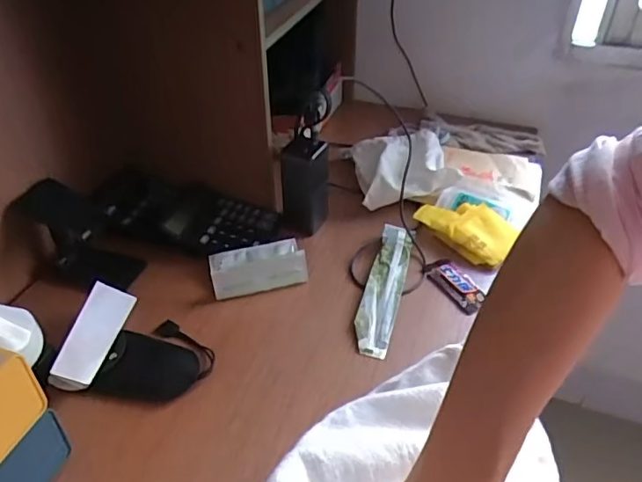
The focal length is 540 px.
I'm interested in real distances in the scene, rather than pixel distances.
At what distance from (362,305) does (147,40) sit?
431 millimetres

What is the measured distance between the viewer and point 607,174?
28.3 cm

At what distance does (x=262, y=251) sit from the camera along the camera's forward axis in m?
0.701

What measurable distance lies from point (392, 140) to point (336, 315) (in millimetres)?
310

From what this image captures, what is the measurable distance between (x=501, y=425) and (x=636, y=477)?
4.023 ft

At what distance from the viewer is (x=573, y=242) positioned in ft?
0.993

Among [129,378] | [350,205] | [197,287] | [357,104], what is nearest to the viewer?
[129,378]

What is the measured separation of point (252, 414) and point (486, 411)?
0.970 ft

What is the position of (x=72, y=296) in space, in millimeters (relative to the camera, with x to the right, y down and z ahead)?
(-303, 68, 660)

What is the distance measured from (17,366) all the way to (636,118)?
952mm

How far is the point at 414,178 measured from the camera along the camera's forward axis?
771 mm

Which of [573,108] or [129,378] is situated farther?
[573,108]

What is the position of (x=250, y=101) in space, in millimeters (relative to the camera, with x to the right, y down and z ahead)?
(-95, -186, 721)

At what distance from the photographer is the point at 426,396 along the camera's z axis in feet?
1.243

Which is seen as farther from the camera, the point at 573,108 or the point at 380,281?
the point at 573,108

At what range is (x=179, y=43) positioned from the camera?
665mm

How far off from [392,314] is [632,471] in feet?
3.229

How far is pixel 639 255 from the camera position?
10.84 inches

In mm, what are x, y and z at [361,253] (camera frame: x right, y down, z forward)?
(53, 16, 696)

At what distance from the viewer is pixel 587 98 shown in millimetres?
866

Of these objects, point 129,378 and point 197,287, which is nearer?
point 129,378

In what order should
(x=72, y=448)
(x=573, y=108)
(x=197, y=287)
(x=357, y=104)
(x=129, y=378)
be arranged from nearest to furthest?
1. (x=72, y=448)
2. (x=129, y=378)
3. (x=197, y=287)
4. (x=573, y=108)
5. (x=357, y=104)

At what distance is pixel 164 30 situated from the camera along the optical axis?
661mm
